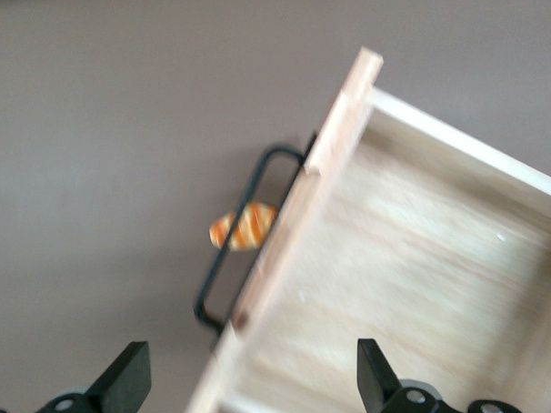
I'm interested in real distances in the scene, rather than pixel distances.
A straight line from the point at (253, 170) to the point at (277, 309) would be 25.1 cm long.
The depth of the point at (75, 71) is 53.3 cm.
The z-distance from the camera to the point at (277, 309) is 35.8 cm.
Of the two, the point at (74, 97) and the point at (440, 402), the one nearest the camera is the point at (440, 402).
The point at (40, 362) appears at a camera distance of 56.1 cm.
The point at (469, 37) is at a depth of 54.1 cm.
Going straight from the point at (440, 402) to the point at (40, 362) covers 65.6 cm.
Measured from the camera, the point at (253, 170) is 54.7 cm away.
